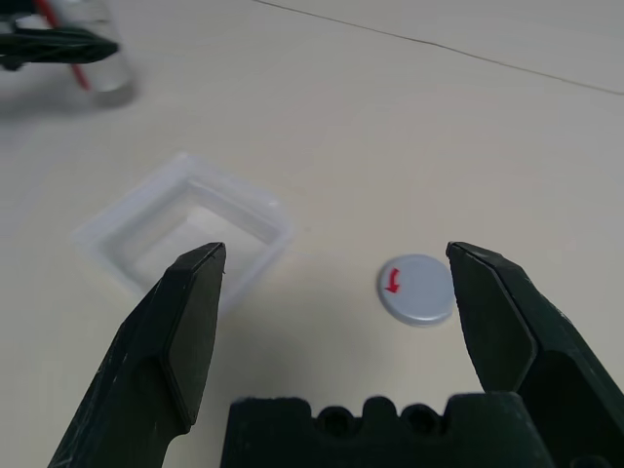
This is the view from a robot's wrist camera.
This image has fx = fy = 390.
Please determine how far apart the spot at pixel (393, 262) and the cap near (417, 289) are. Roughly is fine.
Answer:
27 millimetres or so.
